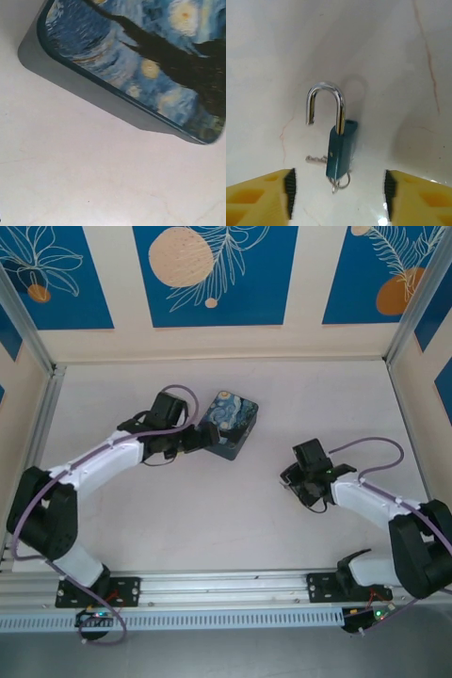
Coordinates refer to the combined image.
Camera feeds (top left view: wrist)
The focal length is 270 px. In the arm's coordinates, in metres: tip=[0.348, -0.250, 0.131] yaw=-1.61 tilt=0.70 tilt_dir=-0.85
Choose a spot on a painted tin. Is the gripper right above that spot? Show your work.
Painted tin: at (160, 30)
Where the gripper would land: (44, 158)
Gap right in the image ≈ 0.044 m
Gap up in the image ≈ 0.077 m
Image right, in the arm's axes = (cos(yaw), sin(yaw)) = (cos(-1.61), sin(-1.61)) = (-0.039, -0.999)
Image up, in the arm's axes = (-sin(yaw), cos(yaw)) = (0.999, -0.039)
Move = gap right · image right + gap up · image up = 0.044 · (-0.039, -0.999) + 0.077 · (0.999, -0.039) = (0.075, -0.047) m
Target = tip + move = (0.348, -0.250) + (0.075, -0.047) = (0.423, -0.297) m
Length of the move = √(0.075² + (-0.047)²) = 0.089 m
Lined up (within 0.02 m)? 0.089 ≥ 0.02, so no
